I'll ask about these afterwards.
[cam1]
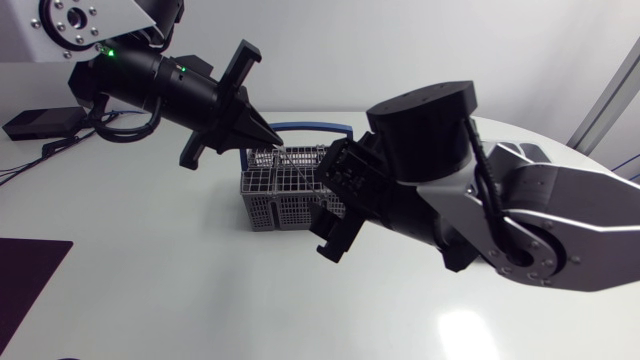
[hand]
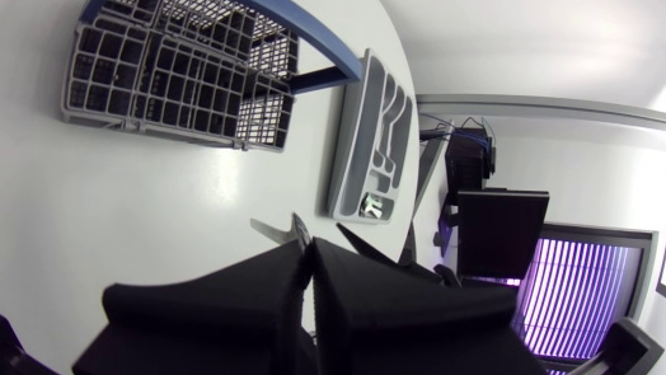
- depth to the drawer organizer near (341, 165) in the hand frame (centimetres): 56.1
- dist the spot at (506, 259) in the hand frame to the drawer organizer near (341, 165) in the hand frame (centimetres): 132.4
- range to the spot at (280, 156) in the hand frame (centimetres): 45.6
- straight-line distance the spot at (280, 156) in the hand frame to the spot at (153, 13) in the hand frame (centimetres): 31.5
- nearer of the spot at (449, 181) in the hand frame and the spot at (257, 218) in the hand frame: spot at (257, 218) in the hand frame
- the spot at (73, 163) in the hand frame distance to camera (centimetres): 20.3
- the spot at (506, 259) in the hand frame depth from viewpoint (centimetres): 136.2
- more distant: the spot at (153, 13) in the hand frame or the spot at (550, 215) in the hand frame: spot at (550, 215) in the hand frame
